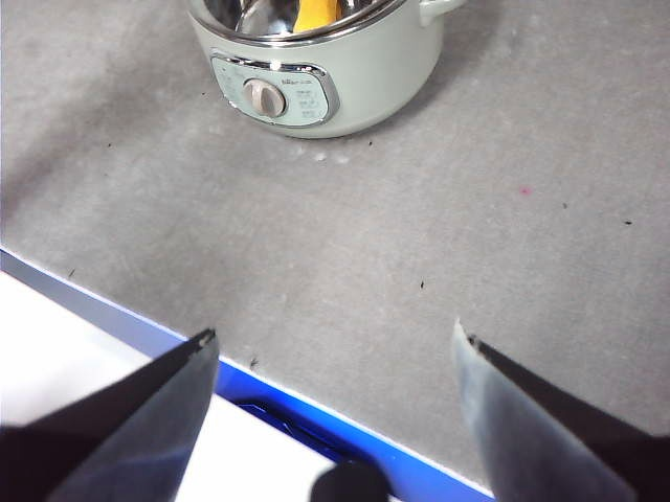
Q1. Should the TCP slide left or right to align with the pot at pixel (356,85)?
A1. right

Q2. In the eye-in-hand camera, how far vertically is the pot from the gripper's approach line?
A2. up by 2.2 in

Q3. 7 in forward along the gripper axis — would that still leave it short of the pot?
A3. yes

